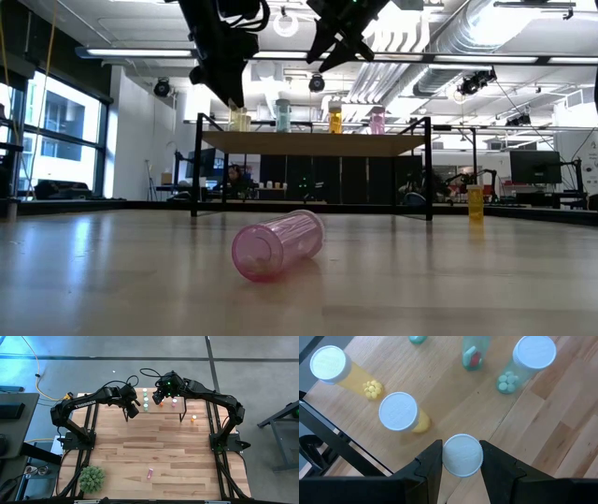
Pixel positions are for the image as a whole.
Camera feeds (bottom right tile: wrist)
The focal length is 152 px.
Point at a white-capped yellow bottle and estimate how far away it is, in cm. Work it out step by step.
Location: (461, 455)
Edge pixels: (462, 433), (462, 477)
Apparent size = 477 - 433 = 44 px
True size ≈ 2.6 cm
Distance from the camera = focal length · true size / apparent size = 152 · 2.6 / 44 = 9.0 cm
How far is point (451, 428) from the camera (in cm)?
16.0
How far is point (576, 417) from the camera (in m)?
0.295
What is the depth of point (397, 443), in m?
0.161
